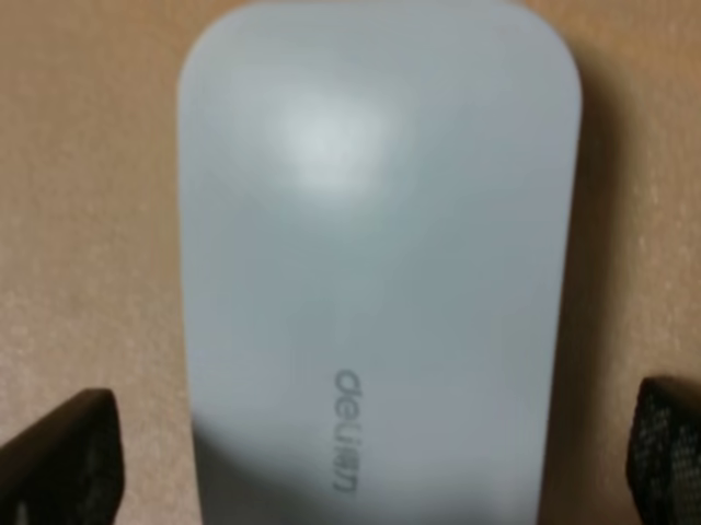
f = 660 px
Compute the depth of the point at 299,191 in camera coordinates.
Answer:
0.098 metres.
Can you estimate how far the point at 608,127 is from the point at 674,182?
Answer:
0.014 metres.
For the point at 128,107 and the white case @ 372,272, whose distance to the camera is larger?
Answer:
The point at 128,107.
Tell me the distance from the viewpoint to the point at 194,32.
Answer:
0.124 metres.
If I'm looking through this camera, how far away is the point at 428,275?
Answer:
0.097 metres.
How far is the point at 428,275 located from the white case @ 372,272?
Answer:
0.008 metres.
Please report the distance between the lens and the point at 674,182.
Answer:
0.107 metres.
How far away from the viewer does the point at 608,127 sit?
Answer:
0.108 metres.
